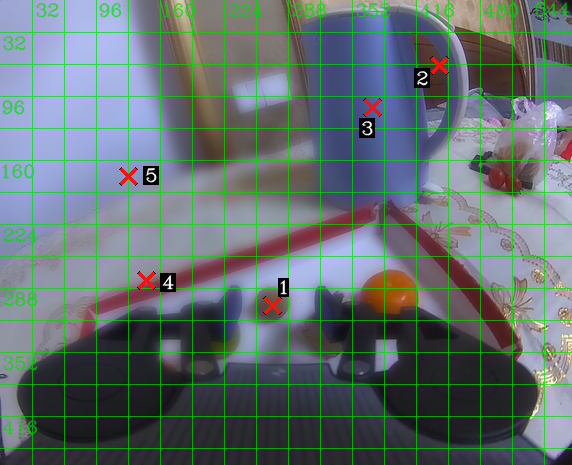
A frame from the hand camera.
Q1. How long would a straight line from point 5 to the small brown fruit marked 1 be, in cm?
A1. 76.3cm

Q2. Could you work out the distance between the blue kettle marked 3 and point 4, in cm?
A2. 30.9cm

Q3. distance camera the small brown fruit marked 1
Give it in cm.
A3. 19.4cm

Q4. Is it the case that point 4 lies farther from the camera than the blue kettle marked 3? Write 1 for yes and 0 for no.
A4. 1

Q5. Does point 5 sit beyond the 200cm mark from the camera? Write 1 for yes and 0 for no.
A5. 0

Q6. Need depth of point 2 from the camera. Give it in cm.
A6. 84.3cm

